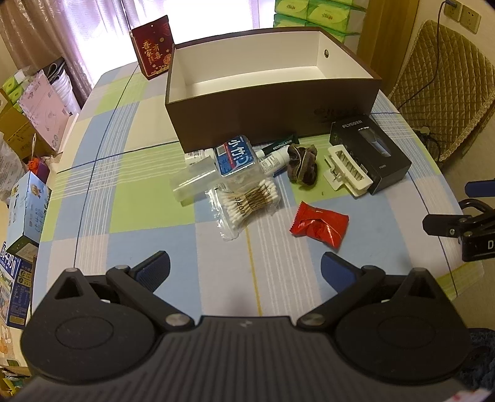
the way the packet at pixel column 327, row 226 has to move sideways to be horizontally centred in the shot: left.
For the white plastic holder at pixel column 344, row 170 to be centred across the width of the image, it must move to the left.
